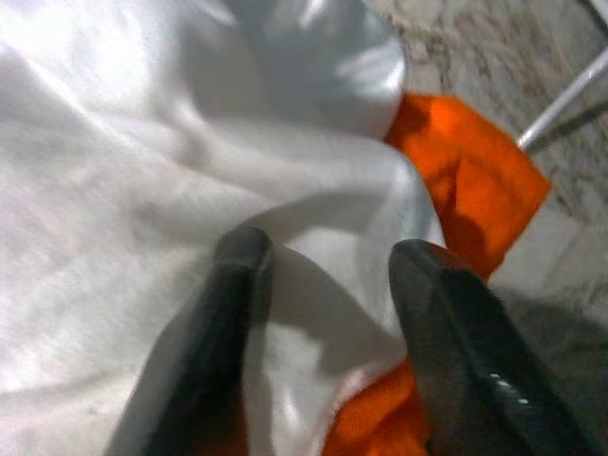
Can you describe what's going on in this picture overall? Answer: Two dark gripper fingers reach in from the bottom over a rumpled, shiny whitish cloth that fills much of the view. Bright orange material shows from beneath its edge, and a mottled grey-brown surface with a thin pale rod is visible at the upper right. The image is rather blurry.
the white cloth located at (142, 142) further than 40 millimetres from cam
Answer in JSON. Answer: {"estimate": true}
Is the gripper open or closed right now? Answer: It's open.
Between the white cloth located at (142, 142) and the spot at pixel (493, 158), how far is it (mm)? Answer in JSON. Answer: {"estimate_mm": 142}
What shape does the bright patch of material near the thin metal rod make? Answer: It makes an angular shape with a blunt corner pointing toward the rod.
